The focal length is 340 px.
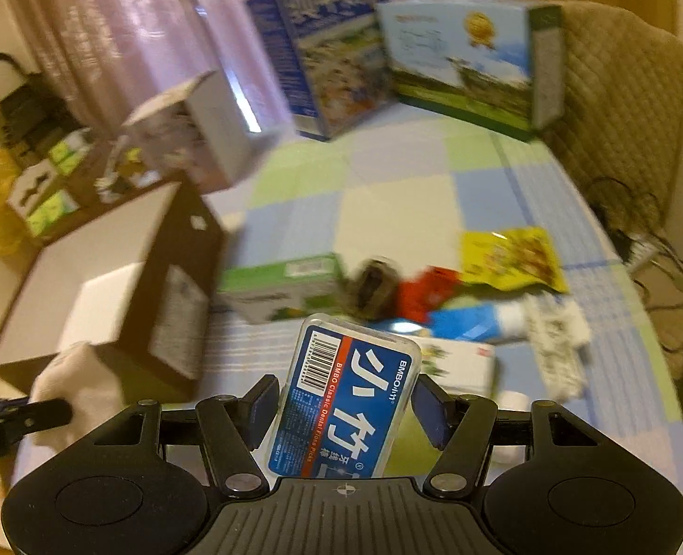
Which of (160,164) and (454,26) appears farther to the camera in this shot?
(160,164)

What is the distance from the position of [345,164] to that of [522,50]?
0.296 metres

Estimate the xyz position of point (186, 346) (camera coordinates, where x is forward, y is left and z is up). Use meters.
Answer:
(0.311, 0.150, -0.065)

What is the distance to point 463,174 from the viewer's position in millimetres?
407

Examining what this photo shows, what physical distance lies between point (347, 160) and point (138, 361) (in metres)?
0.385

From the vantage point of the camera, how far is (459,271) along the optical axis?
293mm

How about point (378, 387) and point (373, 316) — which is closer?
point (378, 387)

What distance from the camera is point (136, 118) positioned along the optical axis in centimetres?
43.9

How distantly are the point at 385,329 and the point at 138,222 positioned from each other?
364mm

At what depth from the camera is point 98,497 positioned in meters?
0.041

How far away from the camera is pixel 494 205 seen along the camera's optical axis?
1.177 ft

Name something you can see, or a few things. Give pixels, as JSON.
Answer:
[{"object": "clear dental floss pick case", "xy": [346, 423]}]

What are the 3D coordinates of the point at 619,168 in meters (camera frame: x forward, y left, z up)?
(0.545, -0.587, 0.244)

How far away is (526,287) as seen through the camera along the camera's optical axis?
0.286m

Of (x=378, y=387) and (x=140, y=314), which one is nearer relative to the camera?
(x=378, y=387)

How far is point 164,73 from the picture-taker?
1265 mm

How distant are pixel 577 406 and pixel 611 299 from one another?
0.112 m

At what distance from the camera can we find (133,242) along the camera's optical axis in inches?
17.72
